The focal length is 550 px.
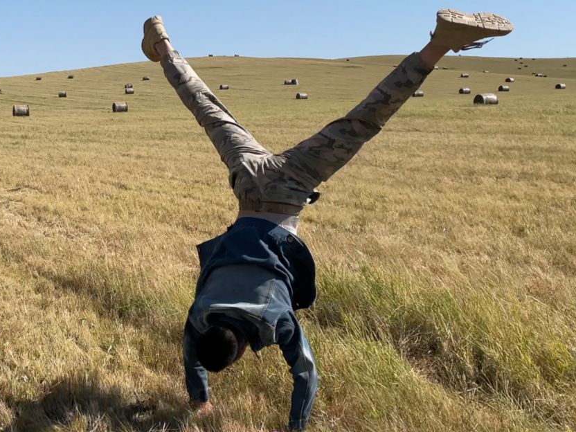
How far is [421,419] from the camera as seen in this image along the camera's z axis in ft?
8.91

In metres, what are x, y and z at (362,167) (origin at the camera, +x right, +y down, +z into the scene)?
(1.77, -1.14, 13.08)

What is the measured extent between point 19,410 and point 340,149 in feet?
7.48

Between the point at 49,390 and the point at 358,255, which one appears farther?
the point at 358,255

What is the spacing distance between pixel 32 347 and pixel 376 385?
2.25 m

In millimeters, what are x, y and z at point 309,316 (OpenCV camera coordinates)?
(165, 758, 4163)

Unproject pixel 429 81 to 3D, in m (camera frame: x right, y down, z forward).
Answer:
(14.40, -13.70, 56.06)

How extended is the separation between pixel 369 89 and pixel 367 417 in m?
47.0

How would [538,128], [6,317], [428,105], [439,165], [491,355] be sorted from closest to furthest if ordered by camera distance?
1. [491,355]
2. [6,317]
3. [439,165]
4. [538,128]
5. [428,105]

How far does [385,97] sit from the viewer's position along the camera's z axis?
3.01 m

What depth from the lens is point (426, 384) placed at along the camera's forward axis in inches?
119

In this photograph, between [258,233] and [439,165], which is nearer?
[258,233]

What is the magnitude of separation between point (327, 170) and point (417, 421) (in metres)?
1.39

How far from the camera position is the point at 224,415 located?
9.56ft

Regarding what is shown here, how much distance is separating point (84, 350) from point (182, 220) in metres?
4.14

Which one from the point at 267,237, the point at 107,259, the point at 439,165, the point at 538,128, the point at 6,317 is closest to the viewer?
the point at 267,237

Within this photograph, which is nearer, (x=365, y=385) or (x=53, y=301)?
(x=365, y=385)

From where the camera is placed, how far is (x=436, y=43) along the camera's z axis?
2934mm

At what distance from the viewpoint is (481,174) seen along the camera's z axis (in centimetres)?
1176

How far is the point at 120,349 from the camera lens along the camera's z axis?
3.62 metres

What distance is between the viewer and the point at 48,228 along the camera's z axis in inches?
279

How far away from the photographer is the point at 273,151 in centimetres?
1574

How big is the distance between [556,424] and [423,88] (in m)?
48.8
